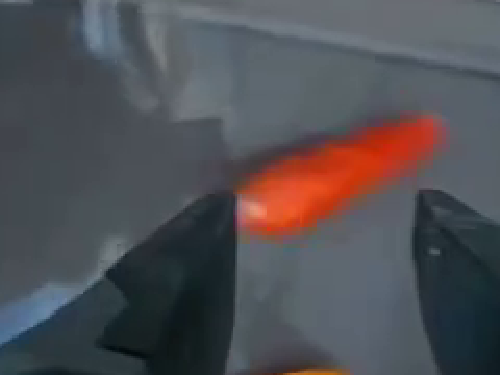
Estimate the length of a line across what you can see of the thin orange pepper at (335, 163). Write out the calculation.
Real size ≈ 1.6 cm
Opposite edges: (325, 143), (353, 199)
Size in the image = √((353 − 325)² + (199 − 143)²) = 63 px
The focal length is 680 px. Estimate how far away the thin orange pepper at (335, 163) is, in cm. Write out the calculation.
Distance = focal length × real size / size in the image = 680 × 1.6 / 63 = 17.3 cm
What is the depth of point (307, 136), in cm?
16.9
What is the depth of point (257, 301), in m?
0.166
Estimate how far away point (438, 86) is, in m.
0.184
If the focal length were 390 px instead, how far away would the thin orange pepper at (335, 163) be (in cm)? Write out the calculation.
Distance = focal length × real size / size in the image = 390 × 1.6 / 63 = 9.9 cm
